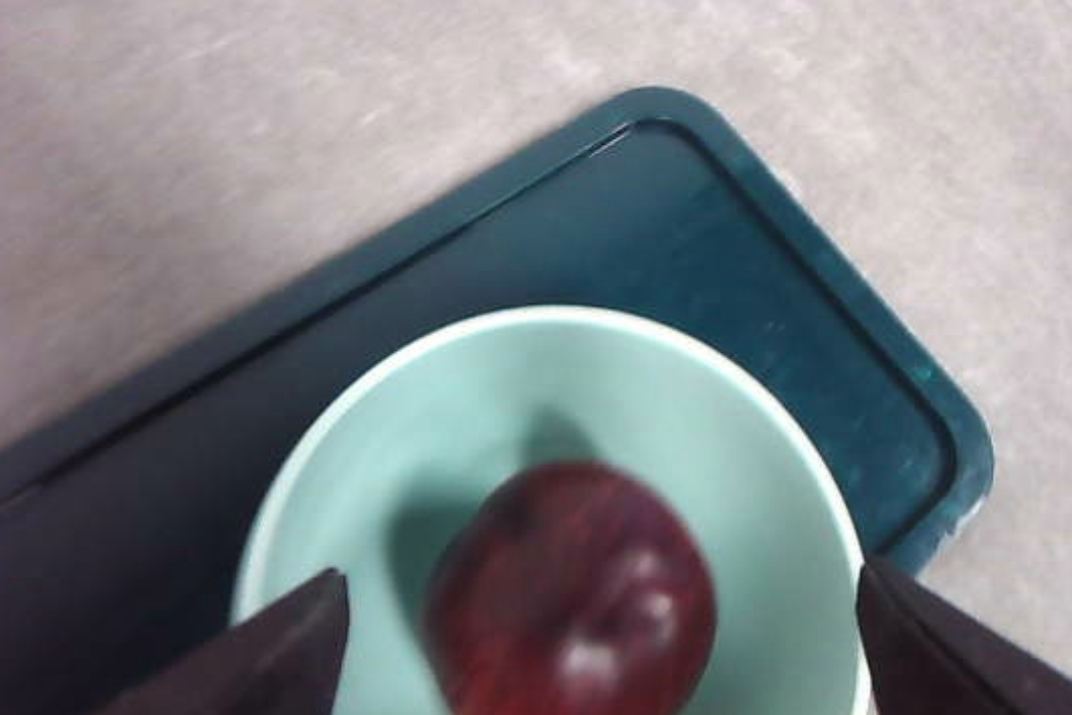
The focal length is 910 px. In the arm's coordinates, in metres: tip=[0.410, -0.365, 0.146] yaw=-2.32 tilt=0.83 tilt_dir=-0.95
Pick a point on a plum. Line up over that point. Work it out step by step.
Plum: at (570, 619)
Spot straight below the gripper: (552, 654)
Offset right in the image ≈ 0.002 m
Offset up in the image ≈ 0.006 m
Image right, in the arm's axes = (cos(yaw), sin(yaw)) = (cos(-2.32), sin(-2.32)) = (-0.681, -0.732)
Image up, in the arm's axes = (-sin(yaw), cos(yaw)) = (0.732, -0.681)
Move = offset right · image right + offset up · image up = 0.002 · (-0.681, -0.732) + 0.006 · (0.732, -0.681) = (0.003, -0.006) m
New position = tip + move = (0.410, -0.365) + (0.003, -0.006) = (0.413, -0.371) m
Length of the move = √(0.003² + (-0.006)²) = 0.007 m
Lined up before moving (within 0.02 m)? 0.007 < 0.02, so yes
